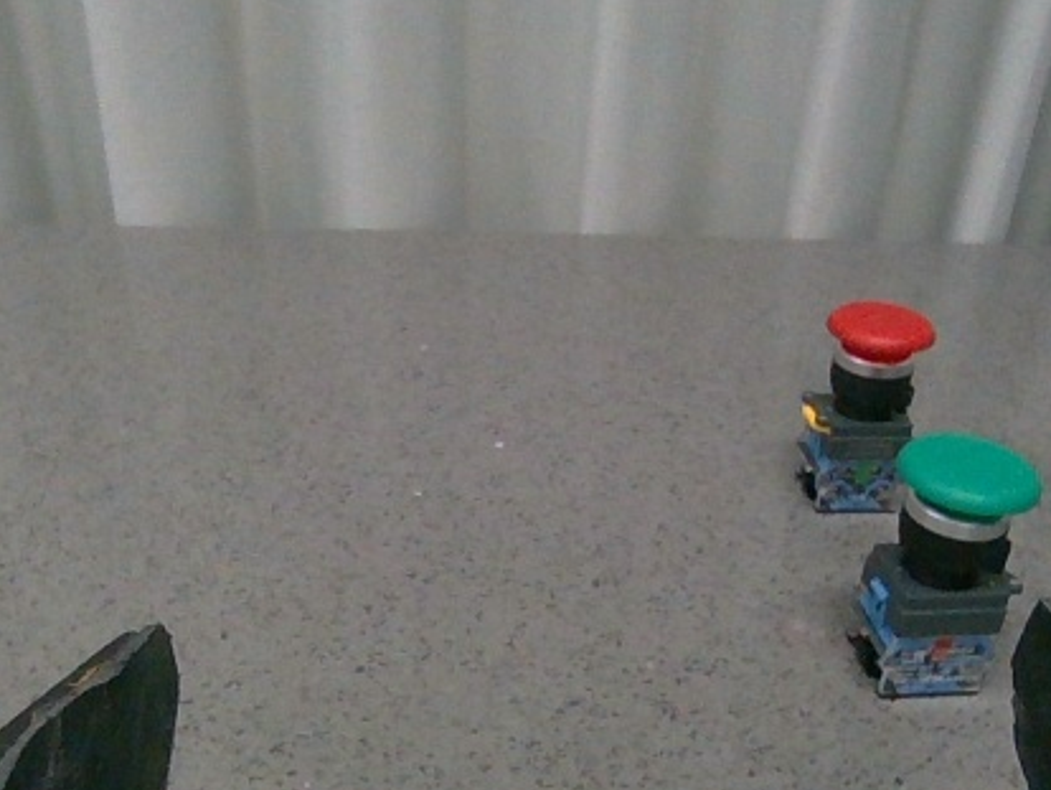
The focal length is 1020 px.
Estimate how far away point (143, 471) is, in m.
0.416
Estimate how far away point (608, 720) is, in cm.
29.7
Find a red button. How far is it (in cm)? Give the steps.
Pixel: (877, 331)
Edges: (827, 325), (933, 340)
Size in the image = √((933 - 827)² + (340 - 325)²) = 107 px
Physical size ≈ 3.6 cm
Distance from the camera = focal length × physical size / size in the image = 1020 × 3.6 / 107 = 34.3 cm
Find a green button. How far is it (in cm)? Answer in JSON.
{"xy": [960, 473], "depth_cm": 27.7}
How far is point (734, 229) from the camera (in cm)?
69.6
